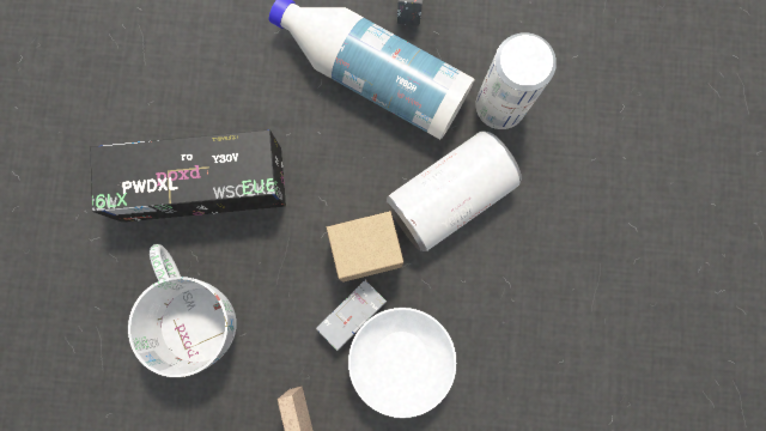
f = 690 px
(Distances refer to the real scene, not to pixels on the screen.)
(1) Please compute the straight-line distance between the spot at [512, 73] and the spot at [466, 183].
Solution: 113 millimetres
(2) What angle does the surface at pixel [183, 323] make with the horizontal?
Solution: 0 deg
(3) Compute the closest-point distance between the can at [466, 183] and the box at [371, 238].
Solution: 5 millimetres
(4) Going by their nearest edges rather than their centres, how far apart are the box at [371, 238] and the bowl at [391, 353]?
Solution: 38 millimetres
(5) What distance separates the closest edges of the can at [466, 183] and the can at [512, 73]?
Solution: 17 millimetres
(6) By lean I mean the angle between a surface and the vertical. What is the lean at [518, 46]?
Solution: 90 deg
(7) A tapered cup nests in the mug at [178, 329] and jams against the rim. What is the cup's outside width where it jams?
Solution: 85 millimetres
